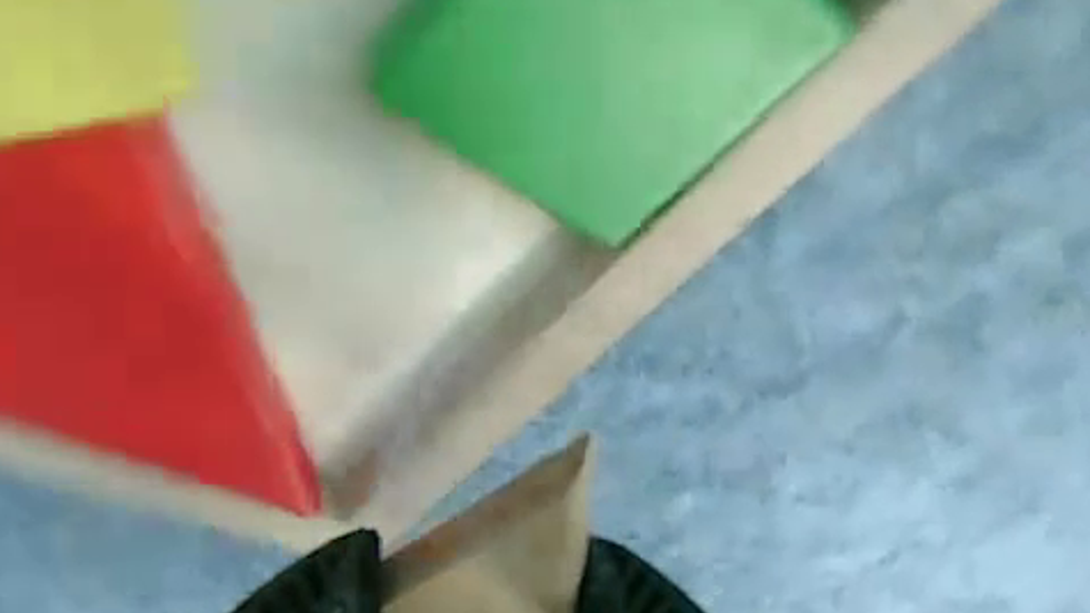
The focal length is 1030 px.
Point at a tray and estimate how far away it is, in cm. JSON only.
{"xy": [769, 168], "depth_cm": 11.6}
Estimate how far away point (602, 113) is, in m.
0.106
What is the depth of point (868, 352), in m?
0.155
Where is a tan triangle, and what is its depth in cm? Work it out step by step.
Pixel: (499, 559)
Edges: (387, 588), (574, 603)
Apparent size = sqrt((574 - 387)^2 + (603 - 588)^2) = 188 px
Real size: about 2.2 cm
Depth = focal length * real size / apparent size = 1030 * 2.2 / 188 = 12.1 cm
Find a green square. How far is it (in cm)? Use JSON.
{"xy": [613, 26], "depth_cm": 9.9}
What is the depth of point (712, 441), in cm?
16.6
